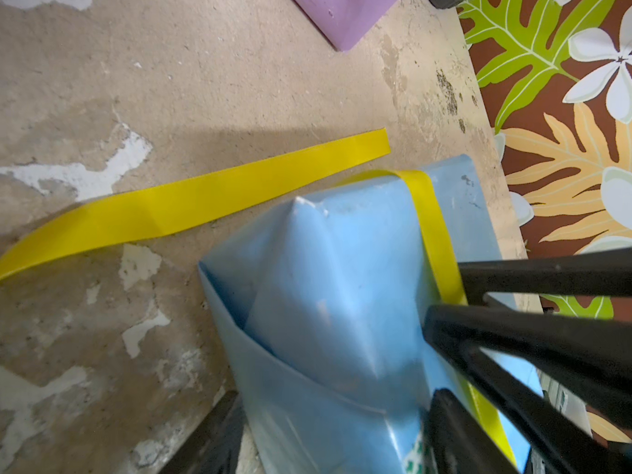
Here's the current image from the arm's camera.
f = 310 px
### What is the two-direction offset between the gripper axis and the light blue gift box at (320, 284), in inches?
Left 0.2in, up 1.5in.

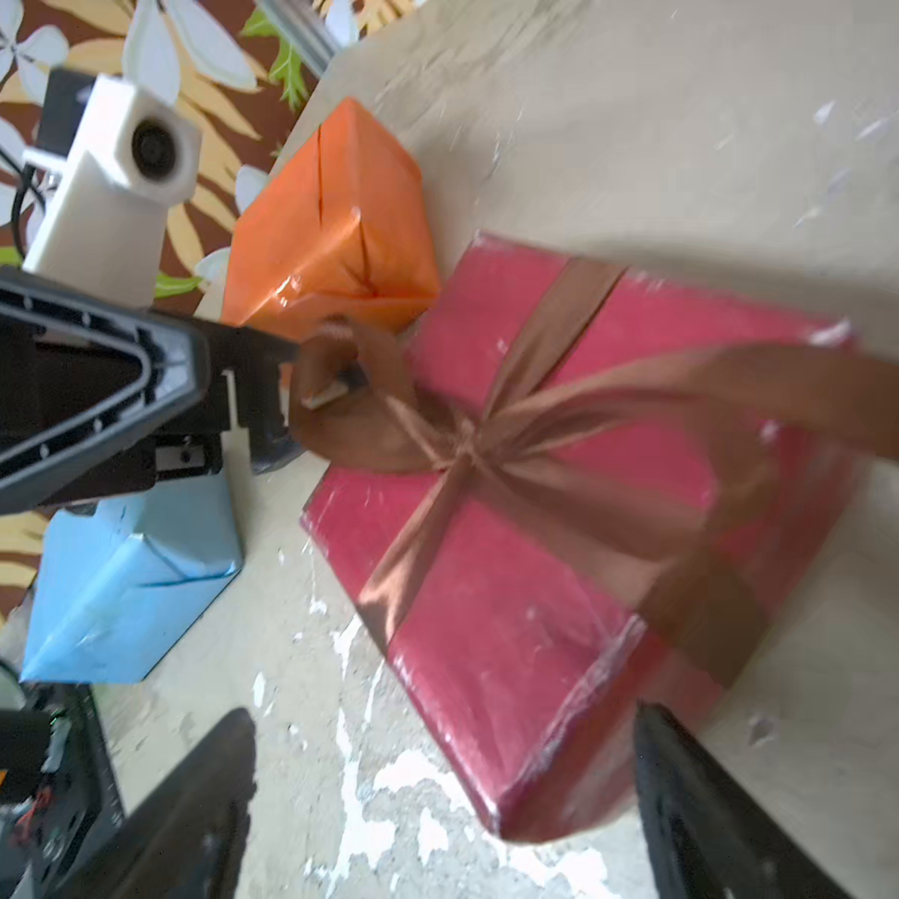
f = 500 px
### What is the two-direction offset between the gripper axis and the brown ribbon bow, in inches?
Right 1.6in, up 0.8in.

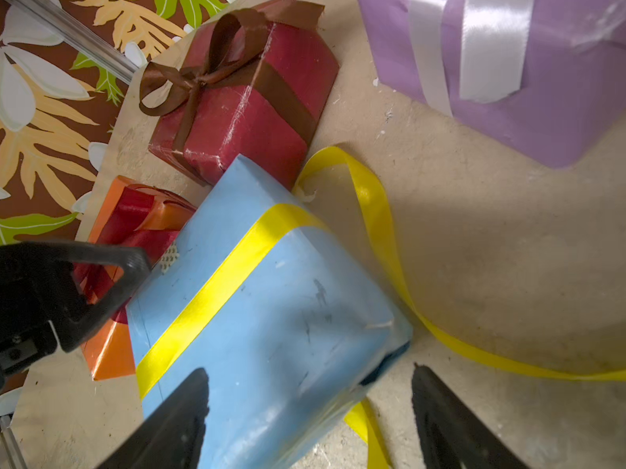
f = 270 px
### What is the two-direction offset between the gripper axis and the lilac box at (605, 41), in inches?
Right 3.6in, up 3.9in.

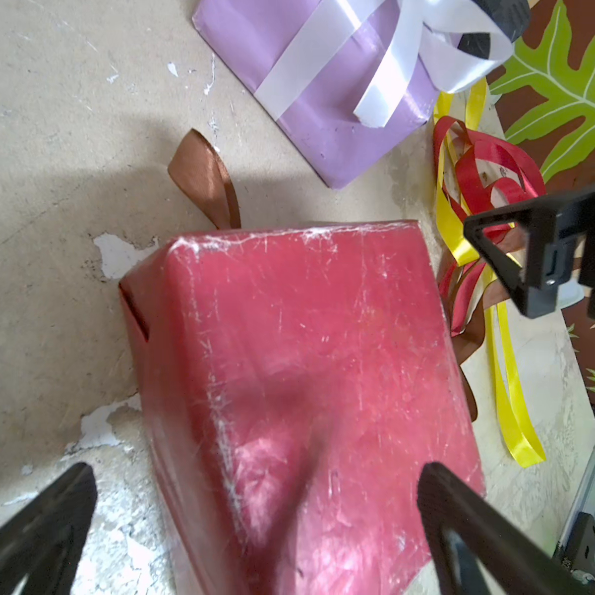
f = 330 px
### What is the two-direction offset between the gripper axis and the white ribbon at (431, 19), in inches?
Right 3.6in, up 5.2in.

